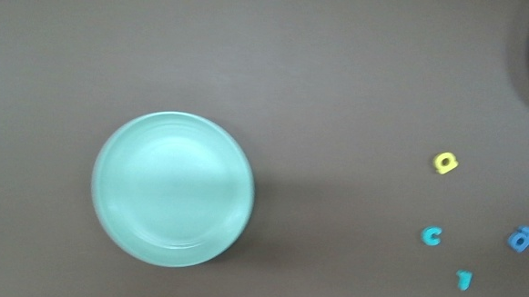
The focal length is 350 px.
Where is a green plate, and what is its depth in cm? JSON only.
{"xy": [174, 180], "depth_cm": 45.8}
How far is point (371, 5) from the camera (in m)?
0.42
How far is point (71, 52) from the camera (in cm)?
43.2
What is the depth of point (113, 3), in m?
0.42
